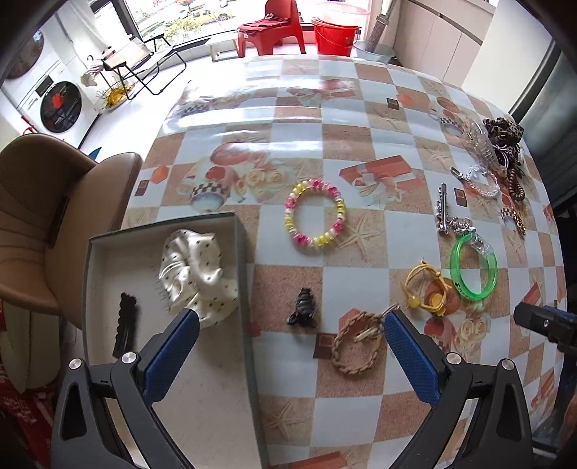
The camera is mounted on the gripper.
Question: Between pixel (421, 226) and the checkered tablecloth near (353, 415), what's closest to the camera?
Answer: The checkered tablecloth near (353, 415).

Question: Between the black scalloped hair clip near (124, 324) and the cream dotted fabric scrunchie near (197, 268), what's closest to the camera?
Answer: The cream dotted fabric scrunchie.

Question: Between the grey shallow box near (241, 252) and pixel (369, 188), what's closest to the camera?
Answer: The grey shallow box near (241, 252).

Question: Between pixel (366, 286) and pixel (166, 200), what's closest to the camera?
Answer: Pixel (366, 286).

